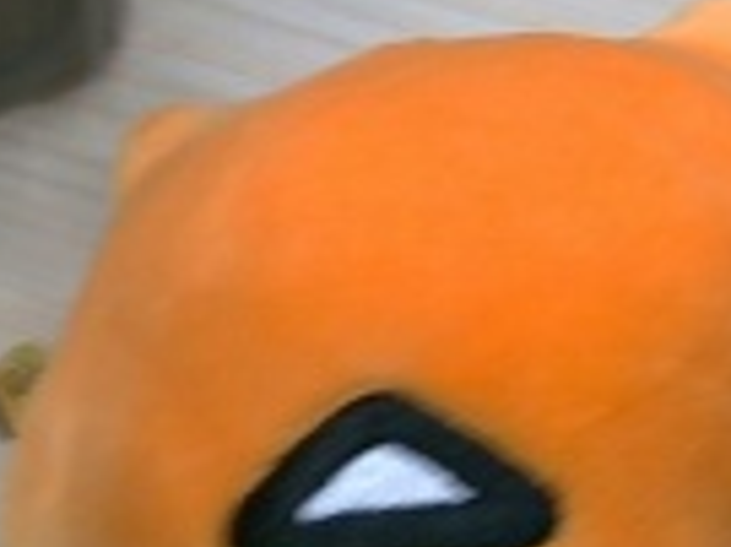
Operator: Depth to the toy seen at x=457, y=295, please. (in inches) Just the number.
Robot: 4.4
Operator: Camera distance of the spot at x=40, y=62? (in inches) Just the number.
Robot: 9.3
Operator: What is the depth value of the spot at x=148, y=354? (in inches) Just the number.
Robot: 4.7
